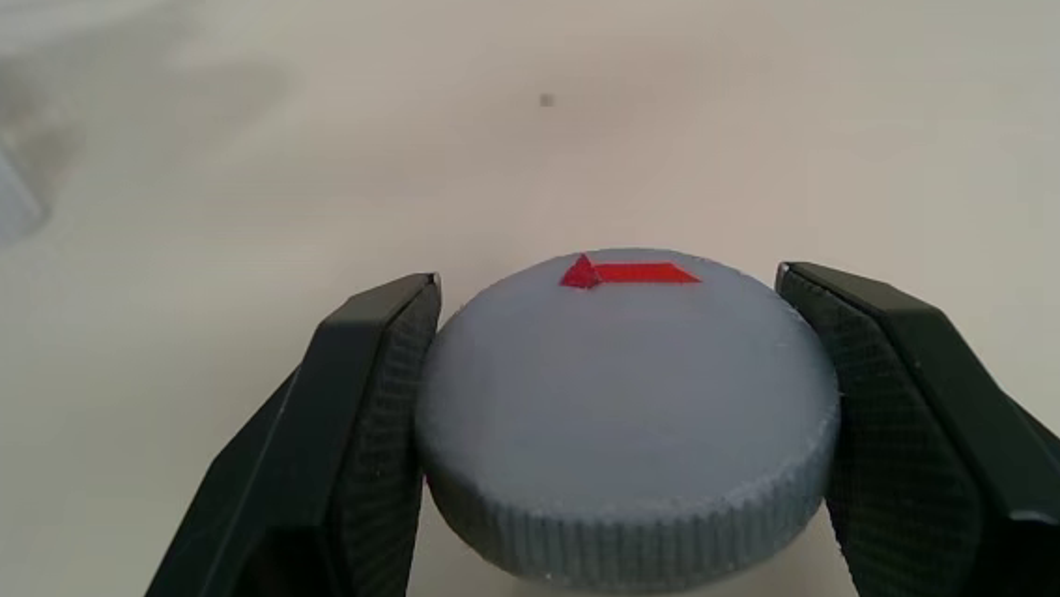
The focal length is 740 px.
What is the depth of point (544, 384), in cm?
7.8
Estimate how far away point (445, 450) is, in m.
0.075
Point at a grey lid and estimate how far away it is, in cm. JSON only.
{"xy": [627, 414], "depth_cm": 7.4}
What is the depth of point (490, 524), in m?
0.069
